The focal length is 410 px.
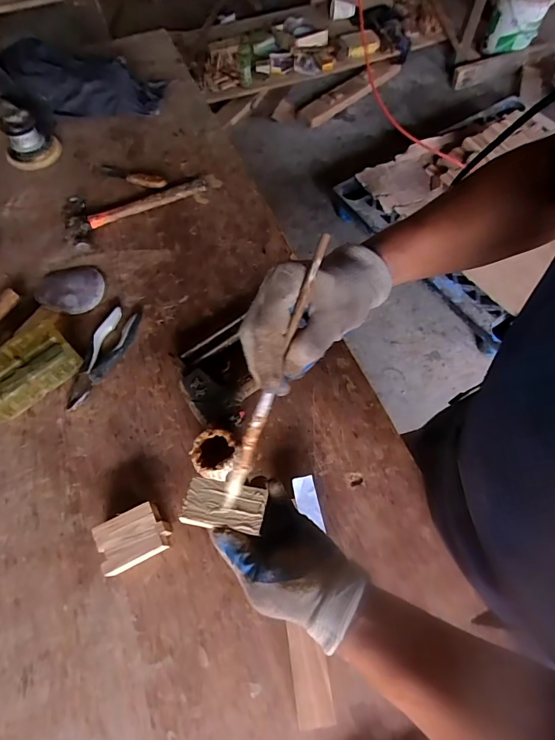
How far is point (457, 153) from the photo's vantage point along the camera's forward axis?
1656 mm

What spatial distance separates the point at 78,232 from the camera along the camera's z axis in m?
0.79

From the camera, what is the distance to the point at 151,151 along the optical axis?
3.040 ft

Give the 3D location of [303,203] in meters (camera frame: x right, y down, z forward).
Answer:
(0.120, -0.779, 1.913)

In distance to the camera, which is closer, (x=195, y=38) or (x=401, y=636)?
(x=401, y=636)

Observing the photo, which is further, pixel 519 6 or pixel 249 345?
pixel 519 6

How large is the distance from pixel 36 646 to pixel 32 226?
731mm

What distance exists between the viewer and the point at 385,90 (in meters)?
2.14

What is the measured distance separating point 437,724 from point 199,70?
7.492ft

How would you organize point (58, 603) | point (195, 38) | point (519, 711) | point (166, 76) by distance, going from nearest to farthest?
1. point (519, 711)
2. point (58, 603)
3. point (166, 76)
4. point (195, 38)

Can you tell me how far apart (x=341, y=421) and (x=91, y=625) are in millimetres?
447

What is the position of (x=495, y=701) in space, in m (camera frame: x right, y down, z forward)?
(0.156, 0.237, 0.292)

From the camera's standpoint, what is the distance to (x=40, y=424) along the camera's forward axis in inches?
25.28

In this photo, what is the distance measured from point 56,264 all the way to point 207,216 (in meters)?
0.31

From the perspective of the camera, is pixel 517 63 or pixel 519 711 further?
pixel 517 63

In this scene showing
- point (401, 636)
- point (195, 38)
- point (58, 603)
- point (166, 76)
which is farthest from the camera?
point (195, 38)

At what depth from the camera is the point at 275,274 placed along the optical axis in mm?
340

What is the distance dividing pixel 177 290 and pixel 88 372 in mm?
217

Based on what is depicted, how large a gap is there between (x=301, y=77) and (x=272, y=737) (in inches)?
95.13

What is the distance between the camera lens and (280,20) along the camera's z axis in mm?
2096

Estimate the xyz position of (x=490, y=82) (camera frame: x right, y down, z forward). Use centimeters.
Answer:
(108.9, -146.7, 208.6)

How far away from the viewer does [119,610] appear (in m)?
0.55

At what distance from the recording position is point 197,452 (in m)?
0.55
